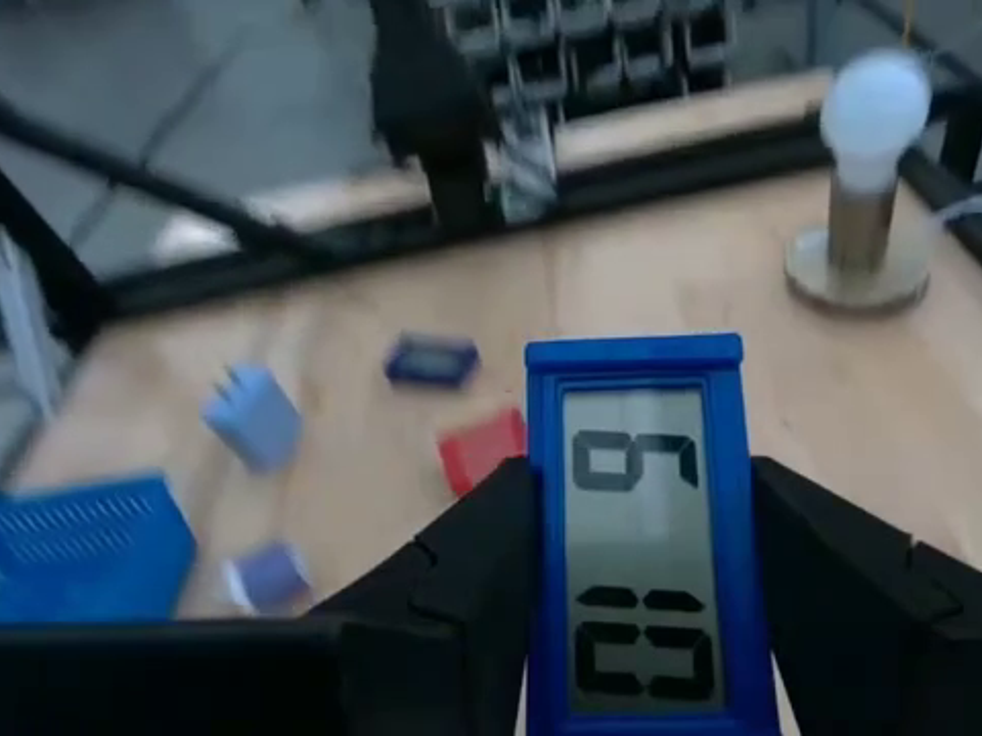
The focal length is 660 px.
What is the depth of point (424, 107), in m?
0.491
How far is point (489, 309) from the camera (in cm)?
52.8
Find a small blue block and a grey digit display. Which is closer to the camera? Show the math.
Small blue block: pixel (250, 416), depth ~ 42.6 cm
Grey digit display: pixel (641, 579), depth ~ 9.6 cm
Compare the depths: 9.6 < 42.6
Closer: grey digit display
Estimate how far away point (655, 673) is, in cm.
9.1
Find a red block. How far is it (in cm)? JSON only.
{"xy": [481, 442], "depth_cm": 39.6}
